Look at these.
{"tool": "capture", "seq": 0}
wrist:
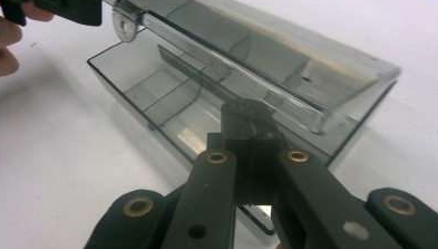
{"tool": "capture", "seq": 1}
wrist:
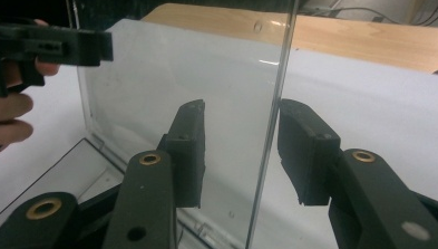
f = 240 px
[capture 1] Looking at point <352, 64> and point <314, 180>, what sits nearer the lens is point <314, 180>.
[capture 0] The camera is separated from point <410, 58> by 212 millimetres.
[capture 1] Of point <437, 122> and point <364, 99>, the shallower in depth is point <437, 122>.
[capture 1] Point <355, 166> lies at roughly 64 millimetres from the camera.
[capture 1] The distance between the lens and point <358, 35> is 297 millimetres.
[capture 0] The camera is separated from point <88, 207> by 165 millimetres.
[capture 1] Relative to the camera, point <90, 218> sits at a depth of 65 millimetres.
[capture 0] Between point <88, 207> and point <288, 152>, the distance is 149 millimetres.
